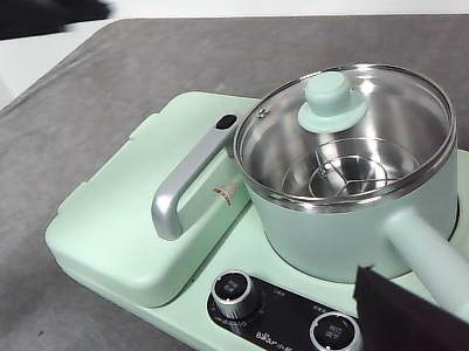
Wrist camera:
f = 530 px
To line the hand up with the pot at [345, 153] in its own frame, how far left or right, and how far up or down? 5.4 inches to the right and 2.5 inches down
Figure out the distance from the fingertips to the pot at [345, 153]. ~11.8 inches
